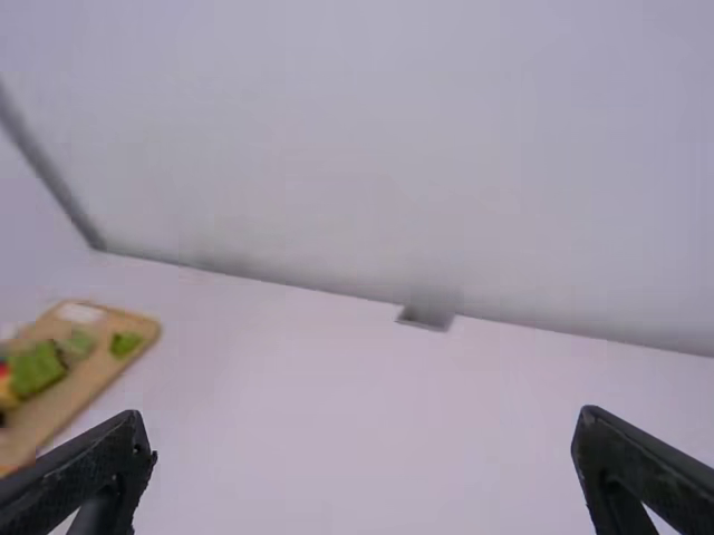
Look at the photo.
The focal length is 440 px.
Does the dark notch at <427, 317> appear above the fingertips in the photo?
Yes.
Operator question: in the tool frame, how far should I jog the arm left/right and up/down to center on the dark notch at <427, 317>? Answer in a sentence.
In the tool frame, pointing the fingers straight at the dark notch at <427, 317> calls for a shift of 8.1 cm right and 20.7 cm down.
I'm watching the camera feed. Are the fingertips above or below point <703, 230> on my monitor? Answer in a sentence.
The fingertips appear below point <703, 230> in the shot.
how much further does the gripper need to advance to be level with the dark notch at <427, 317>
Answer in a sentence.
The remaining forward travel before the fingers are even with the dark notch at <427, 317> is 38.5 cm.
